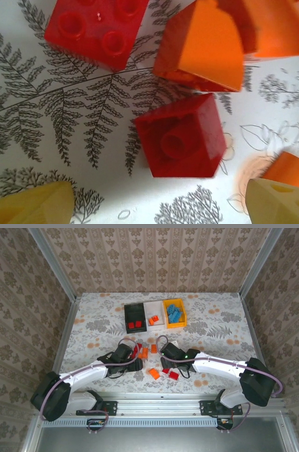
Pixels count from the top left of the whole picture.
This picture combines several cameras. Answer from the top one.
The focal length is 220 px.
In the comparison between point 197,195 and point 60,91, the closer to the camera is point 60,91.
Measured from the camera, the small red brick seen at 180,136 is 10 centimetres away.
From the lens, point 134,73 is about 11 centimetres away.
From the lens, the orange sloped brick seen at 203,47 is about 9 centimetres away.
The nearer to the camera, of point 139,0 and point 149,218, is point 139,0.
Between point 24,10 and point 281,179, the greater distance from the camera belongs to point 281,179.
